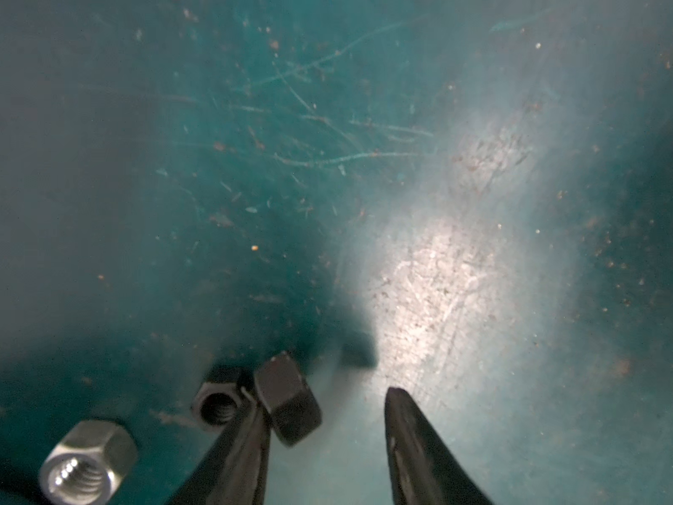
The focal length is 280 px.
Left or right: which way must the jaws travel to line up with the silver nut seen at column 85, row 469?
Left.
What's the straight-line gap from fingertip to the black nut seen at column 281, row 388 in inches?
0.7 inches.
Looking at the wrist camera feed, what's the up/down separation between the silver nut seen at column 85, row 469 and the gripper's pointing line in inches?
0.8 inches down.
